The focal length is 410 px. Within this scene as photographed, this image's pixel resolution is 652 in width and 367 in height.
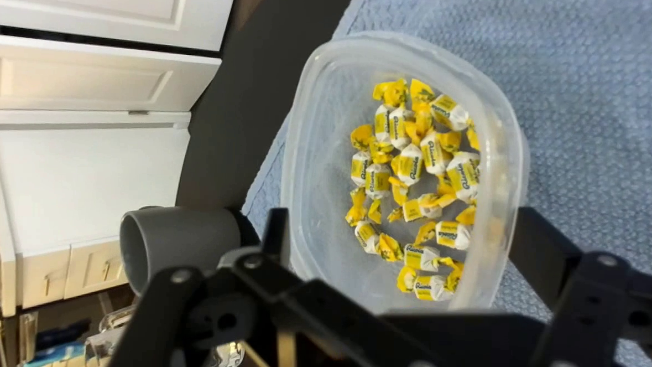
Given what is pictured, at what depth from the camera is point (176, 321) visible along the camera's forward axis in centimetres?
9.1

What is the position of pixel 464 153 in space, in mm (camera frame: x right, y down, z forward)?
(72, -16, 211)

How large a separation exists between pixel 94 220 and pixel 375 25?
1795 mm

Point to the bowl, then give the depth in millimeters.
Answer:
[317, 152], 287 millimeters

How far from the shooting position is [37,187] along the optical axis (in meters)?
1.71

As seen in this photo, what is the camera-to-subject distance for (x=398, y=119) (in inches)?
9.33

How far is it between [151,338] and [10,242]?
189.3 centimetres

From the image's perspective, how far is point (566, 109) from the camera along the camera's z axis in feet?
0.66

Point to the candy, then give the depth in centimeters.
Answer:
[410,165], 23.5 centimeters

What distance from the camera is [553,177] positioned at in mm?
206

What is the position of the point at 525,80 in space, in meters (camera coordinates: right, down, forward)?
(0.104, -0.054, 0.213)

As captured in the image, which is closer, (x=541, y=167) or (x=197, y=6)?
(x=541, y=167)

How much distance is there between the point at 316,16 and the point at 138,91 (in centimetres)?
173.1

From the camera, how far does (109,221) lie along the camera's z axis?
1771 mm

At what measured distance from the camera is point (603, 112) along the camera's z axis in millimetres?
189

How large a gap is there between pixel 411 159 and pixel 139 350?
0.18 meters

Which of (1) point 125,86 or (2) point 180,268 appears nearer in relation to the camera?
(2) point 180,268

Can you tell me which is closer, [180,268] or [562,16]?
[180,268]

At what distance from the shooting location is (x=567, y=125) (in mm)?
201
